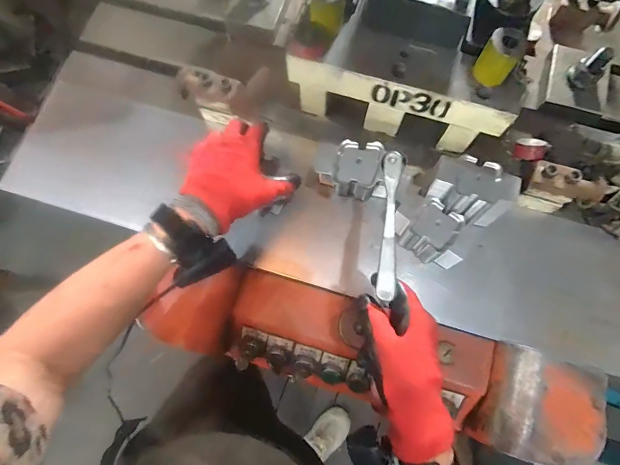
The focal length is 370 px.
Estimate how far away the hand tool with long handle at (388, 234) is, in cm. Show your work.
Edges: (394, 151), (385, 306)
Actual span: about 16.2 cm
Span in pixels = sqrt((394 - 385)^2 + (306 - 151)^2) = 155 px
Depth = focal length * actual span / span in pixels = 370 * 16.2 / 155 = 38.7 cm
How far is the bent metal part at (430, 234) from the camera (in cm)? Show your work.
Edges: (456, 213), (420, 261)
Actual span: about 8.3 cm
Span in pixels = sqrt((456 - 420)^2 + (261 - 213)^2) = 60 px
Depth = focal length * actual span / span in pixels = 370 * 8.3 / 60 = 51.2 cm
